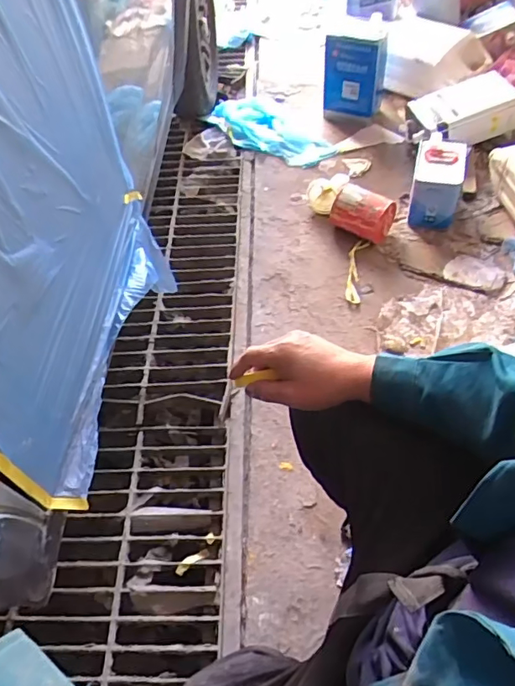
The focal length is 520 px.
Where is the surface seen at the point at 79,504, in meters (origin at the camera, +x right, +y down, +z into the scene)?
(-0.244, 0.221, 0.715)

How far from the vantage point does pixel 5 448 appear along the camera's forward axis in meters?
0.546

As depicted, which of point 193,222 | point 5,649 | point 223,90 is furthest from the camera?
point 223,90

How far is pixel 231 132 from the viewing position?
1.551 m

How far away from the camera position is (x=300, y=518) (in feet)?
3.072

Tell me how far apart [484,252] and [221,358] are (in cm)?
69.4

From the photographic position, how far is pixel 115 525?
36.56 inches

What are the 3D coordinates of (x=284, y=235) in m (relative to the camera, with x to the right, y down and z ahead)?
(0.070, -0.276, 1.341)

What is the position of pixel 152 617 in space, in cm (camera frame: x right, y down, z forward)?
(-17.1, 44.6, 85.0)

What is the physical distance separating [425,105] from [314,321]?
73.2 centimetres

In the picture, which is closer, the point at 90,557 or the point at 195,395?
the point at 90,557

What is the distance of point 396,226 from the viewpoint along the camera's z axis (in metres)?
1.360

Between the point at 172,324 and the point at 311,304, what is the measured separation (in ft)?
1.053

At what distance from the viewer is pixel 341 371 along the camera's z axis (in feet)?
1.900

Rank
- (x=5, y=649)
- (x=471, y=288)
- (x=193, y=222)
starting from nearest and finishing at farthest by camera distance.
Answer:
(x=5, y=649)
(x=471, y=288)
(x=193, y=222)

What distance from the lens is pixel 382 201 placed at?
49.97 inches

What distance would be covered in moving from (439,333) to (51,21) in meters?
0.914

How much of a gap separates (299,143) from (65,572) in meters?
1.256

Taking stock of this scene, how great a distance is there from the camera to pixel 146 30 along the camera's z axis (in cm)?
170.1

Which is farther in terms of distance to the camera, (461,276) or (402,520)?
(461,276)

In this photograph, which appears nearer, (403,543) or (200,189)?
(403,543)

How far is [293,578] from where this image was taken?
0.875 meters

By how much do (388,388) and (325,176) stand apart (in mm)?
1002
